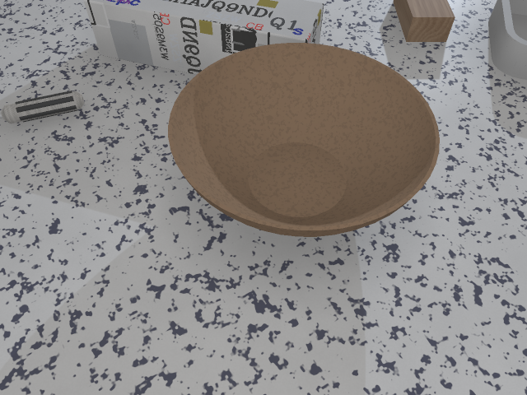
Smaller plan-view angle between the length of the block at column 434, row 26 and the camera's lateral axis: 90°
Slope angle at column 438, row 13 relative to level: 2°
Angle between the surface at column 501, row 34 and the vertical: 1°
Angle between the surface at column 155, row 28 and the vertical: 0°
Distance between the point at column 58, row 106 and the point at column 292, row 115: 15.1 cm
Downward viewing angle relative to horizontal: 52°
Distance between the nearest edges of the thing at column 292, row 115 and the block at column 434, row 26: 10.5 cm
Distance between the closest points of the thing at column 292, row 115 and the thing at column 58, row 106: 9.2 cm
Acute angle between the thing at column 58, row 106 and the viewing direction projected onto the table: 70°
